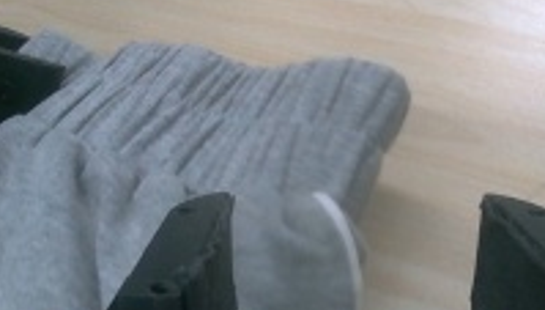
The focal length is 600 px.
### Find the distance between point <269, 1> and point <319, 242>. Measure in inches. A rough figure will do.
6 inches

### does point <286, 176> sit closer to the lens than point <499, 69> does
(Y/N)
Y

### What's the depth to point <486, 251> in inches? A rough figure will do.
4 inches

